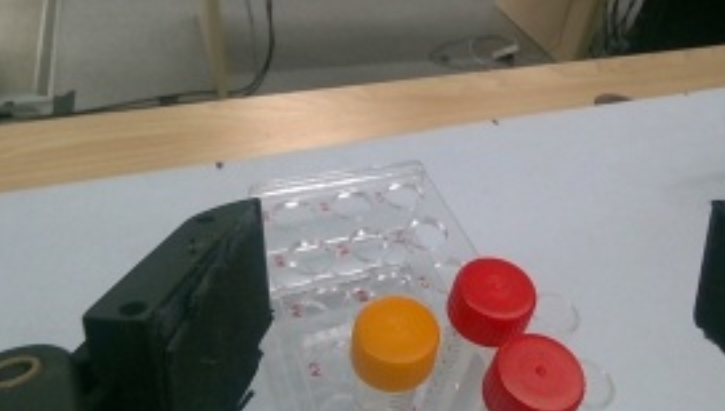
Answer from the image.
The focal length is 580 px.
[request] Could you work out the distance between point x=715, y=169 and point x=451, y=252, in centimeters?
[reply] 28.8 cm
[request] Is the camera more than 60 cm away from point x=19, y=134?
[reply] no
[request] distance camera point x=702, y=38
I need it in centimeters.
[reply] 134.2 cm
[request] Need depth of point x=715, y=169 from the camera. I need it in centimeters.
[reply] 40.3 cm
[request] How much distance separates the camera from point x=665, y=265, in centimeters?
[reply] 32.6 cm
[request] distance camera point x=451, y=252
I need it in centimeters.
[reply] 22.9 cm
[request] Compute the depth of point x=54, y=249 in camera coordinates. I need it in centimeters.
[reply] 31.0 cm
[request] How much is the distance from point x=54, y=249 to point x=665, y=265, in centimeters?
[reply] 33.6 cm
